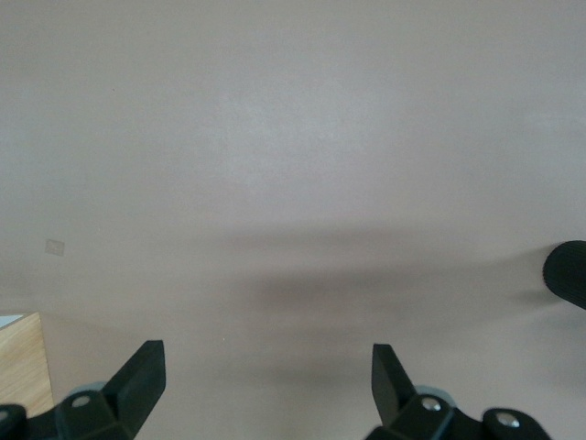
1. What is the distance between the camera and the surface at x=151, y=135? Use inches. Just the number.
21
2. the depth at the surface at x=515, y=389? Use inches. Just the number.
23
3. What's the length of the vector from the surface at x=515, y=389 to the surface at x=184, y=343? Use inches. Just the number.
22
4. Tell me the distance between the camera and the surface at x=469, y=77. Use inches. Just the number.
20
